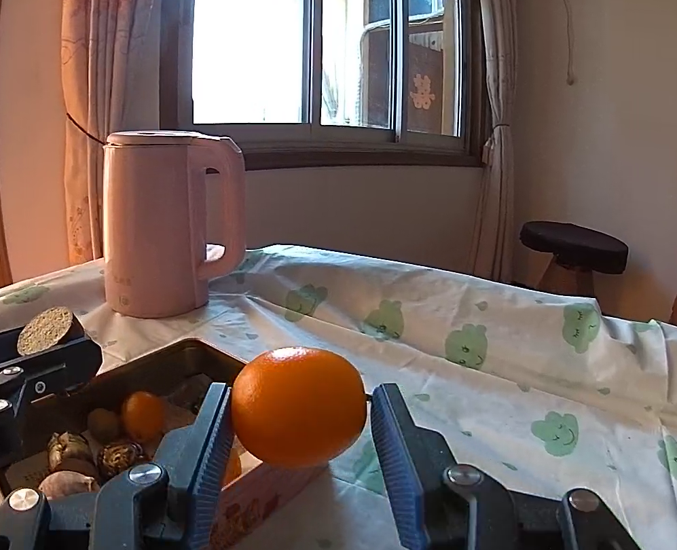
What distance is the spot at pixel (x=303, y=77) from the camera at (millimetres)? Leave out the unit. 1454
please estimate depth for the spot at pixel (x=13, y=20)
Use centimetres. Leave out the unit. 66.8
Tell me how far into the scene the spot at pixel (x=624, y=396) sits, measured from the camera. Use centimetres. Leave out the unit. 31.5
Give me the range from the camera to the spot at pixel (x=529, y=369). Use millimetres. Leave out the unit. 365
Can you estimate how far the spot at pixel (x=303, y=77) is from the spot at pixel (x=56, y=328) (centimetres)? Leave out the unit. 151.3
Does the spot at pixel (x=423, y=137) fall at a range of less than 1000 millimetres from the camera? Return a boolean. false
